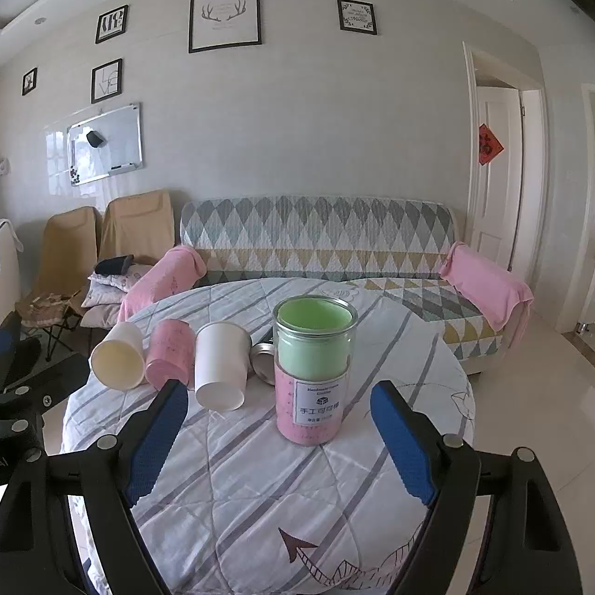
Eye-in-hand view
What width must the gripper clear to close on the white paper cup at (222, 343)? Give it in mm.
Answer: roughly 58 mm
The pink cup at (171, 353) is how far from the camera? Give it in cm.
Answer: roughly 31.1 cm
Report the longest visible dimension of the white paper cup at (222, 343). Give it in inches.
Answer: roughly 4.0 in
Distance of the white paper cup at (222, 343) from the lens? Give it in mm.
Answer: roughly 310 mm
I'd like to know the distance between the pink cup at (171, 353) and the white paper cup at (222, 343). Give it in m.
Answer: roughly 0.063 m
